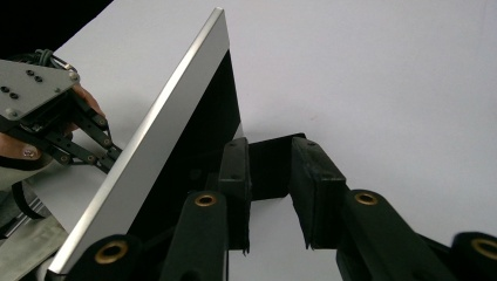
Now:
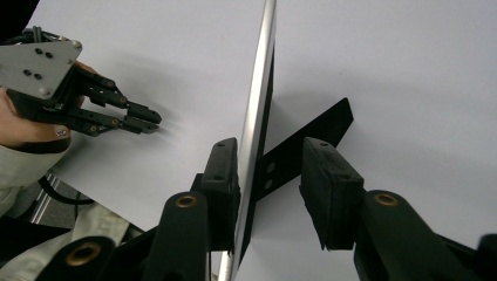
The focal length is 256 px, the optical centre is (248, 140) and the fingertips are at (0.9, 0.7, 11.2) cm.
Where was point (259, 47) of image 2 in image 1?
[192, 47]
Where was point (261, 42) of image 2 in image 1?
[196, 44]
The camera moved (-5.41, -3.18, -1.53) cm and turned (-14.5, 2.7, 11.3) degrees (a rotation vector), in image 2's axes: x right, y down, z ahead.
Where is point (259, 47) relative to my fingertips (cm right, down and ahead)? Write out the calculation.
Same point in image 1: (192, 47)
Lens distortion: small
With the camera's turn undone = (192, 47) rotated by (14.5, -2.7, -11.3) degrees = (144, -20)
Disparity in x = 144 - 259 = -115 px
Pixels from centre = 144 - 248 = -104 px
Depth = (focal length · move right - pixels from centre · move ahead) / disparity = (256 · (-5.41) - (-104) · (-1.53)) / (-115) = (-1384.96 - 159.12) / (-115) = -1544.08 / (-115) = 13.4 cm
Right of the camera = (x - centre x) · depth / focal length = (259 - 248) · 13.4 / 256 = 0.6 cm
Down from the camera = (y - centre y) · depth / focal length = (47 - 140) · 13.4 / 256 = -4.9 cm
Offset = (right, down, depth) - fingertips = (0.6, -4.9, 13.4) - (0.9, 0.7, 11.2) = (-0.3, -5.6, 2.2) cm
If I closed now, would that point be between the fingertips? no
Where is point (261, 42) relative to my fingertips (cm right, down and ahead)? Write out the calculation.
Same point in image 1: (196, 44)
Lens distortion: small
With the camera's turn undone = (196, 44) rotated by (14.5, -2.7, -11.3) degrees = (148, -25)
Disparity in x = 148 - 261 = -113 px
Pixels from centre = 148 - 248 = -100 px
Depth = (focal length · move right - pixels from centre · move ahead) / disparity = (256 · (-5.41) - (-100) · (-1.53)) / (-113) = (-1384.96 - 153) / (-113) = -1537.96 / (-113) = 13.6 cm
Right of the camera = (x - centre x) · depth / focal length = (261 - 248) · 13.6 / 256 = 0.7 cm
Down from the camera = (y - centre y) · depth / focal length = (42 - 140) · 13.6 / 256 = -5.2 cm
Offset = (right, down, depth) - fingertips = (0.7, -5.2, 13.6) - (0.9, 0.7, 11.2) = (-0.2, -5.9, 2.4) cm
If I closed now, would that point be between the fingertips? no
